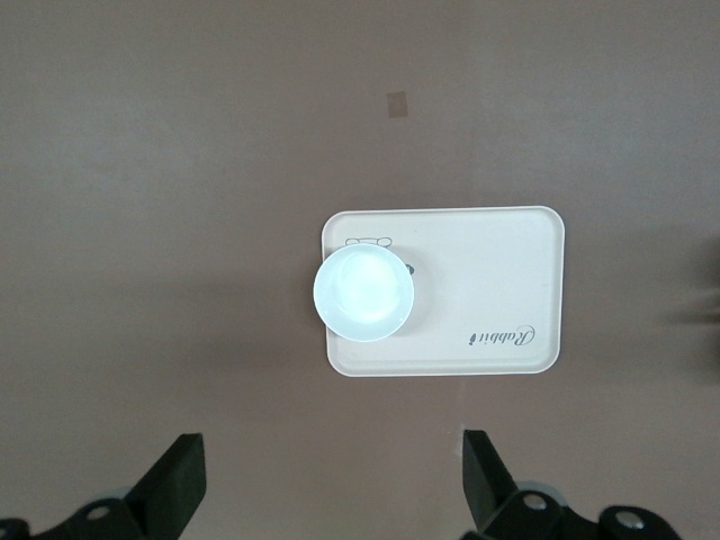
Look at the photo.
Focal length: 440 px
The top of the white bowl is 4.4 centimetres above the work surface.
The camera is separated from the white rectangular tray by 56.3 centimetres.
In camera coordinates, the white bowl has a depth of 55.5 centimetres.
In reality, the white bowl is 11.9 centimetres wide.
